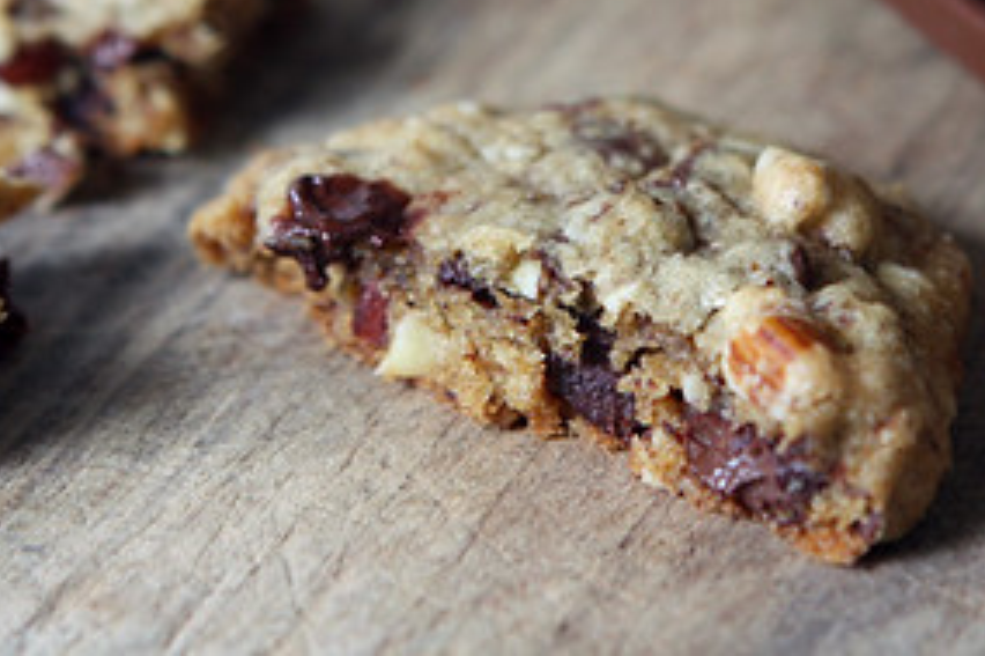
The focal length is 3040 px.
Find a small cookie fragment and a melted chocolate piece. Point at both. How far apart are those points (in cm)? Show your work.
Small cookie fragment: pixel (629, 300), depth: about 22.7 cm
Melted chocolate piece: pixel (747, 470), depth: about 22.2 cm
Gap across the image: about 1.5 cm
Depth gap = 22.7 - 22.2 = 0.5 cm
Straight-line distance = sqrt(gap across the image^2 + depth gap^2) = sqrt(1.5^2 + 0.5^2) = 1.6 cm
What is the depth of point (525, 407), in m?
0.233
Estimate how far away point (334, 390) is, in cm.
24.0
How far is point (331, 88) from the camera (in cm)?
28.2
